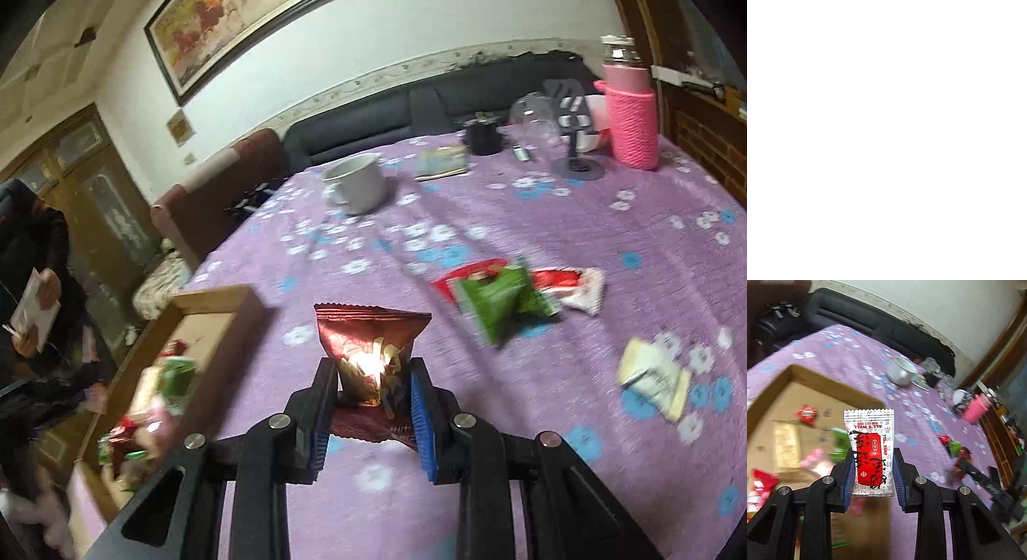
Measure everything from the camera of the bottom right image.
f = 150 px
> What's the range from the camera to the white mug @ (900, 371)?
16.1 inches.
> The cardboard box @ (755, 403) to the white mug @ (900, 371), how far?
14.5 inches.
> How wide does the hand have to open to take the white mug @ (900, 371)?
3.3 inches.
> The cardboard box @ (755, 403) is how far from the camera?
6.2 inches.
